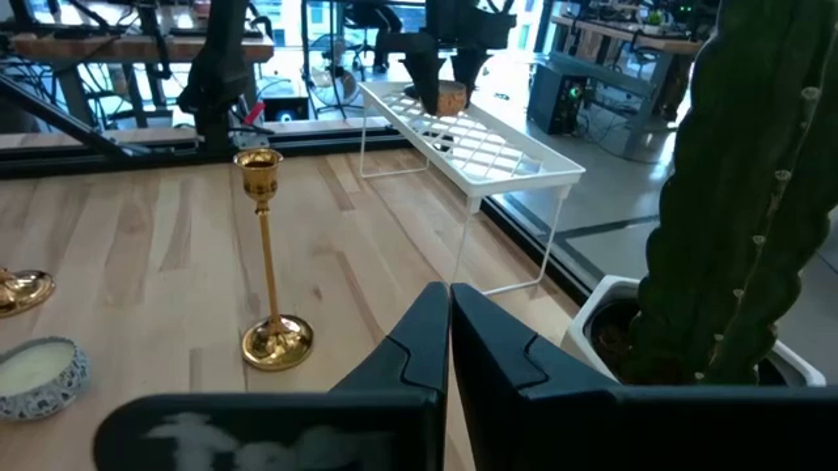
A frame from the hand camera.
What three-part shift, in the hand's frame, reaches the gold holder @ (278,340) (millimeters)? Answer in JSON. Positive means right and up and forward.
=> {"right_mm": -138, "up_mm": -174, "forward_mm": 233}
